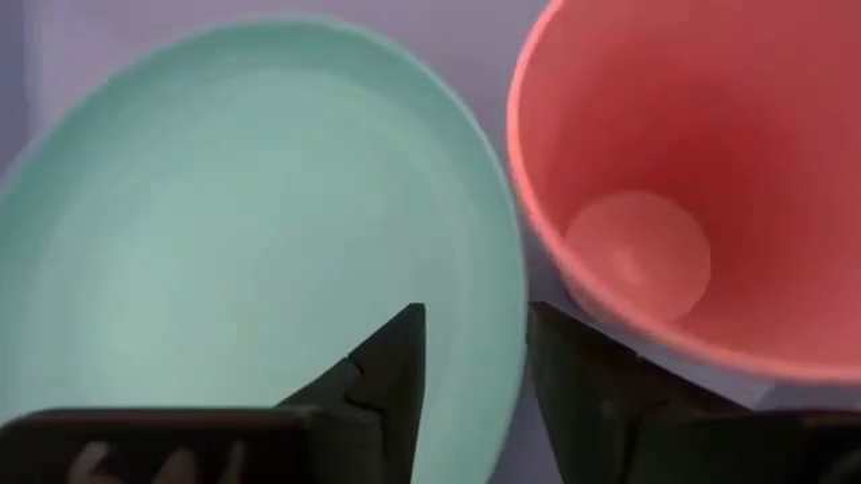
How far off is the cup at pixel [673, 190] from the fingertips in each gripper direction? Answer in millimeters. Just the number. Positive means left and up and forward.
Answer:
-75, 19, 56
